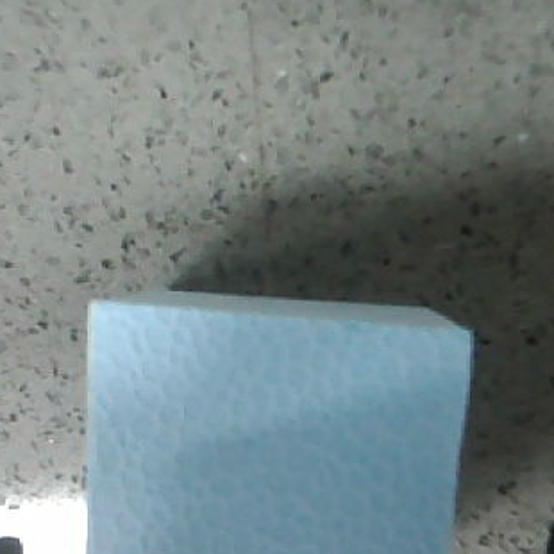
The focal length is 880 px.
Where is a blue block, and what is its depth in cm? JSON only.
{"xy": [277, 438], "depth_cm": 14.0}
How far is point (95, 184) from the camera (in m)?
0.197
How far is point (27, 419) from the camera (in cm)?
20.3
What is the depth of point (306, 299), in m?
0.196
